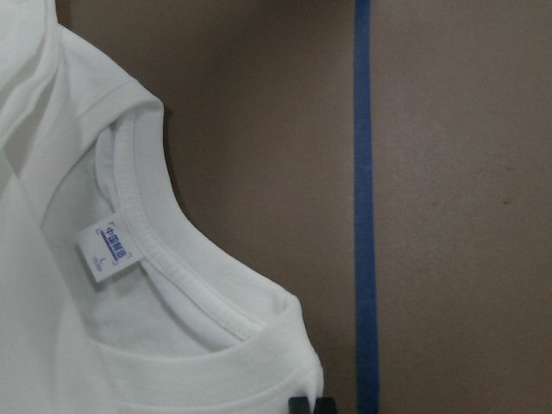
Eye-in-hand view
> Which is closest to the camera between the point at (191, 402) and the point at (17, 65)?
the point at (191, 402)
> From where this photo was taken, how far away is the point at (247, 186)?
22.0 cm
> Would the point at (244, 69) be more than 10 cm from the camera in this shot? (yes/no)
yes
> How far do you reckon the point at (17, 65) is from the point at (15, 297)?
14.8 cm
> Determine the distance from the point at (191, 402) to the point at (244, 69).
19.2 cm
